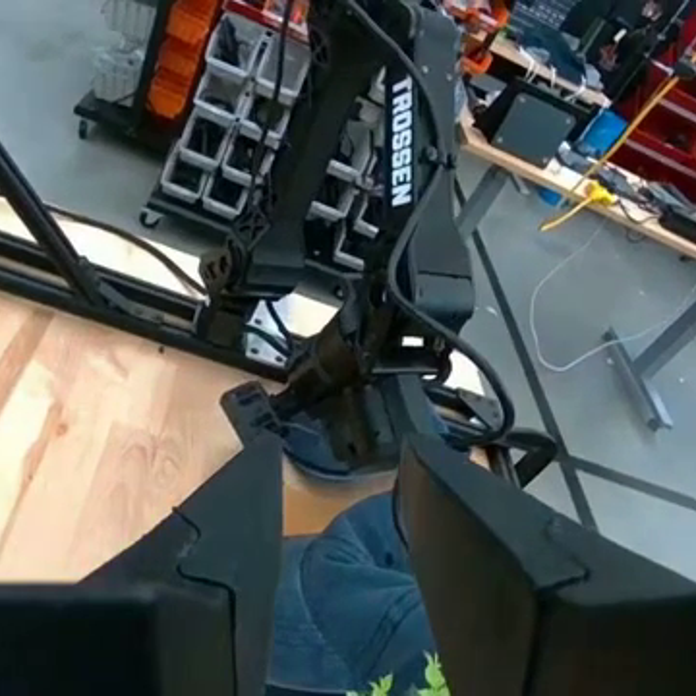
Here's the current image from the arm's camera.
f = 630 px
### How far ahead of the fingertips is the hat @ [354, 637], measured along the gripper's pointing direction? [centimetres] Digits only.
20.8

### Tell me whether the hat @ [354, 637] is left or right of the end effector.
right

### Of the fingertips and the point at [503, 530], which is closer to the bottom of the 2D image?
the point at [503, 530]

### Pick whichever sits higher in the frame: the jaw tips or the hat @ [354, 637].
the jaw tips

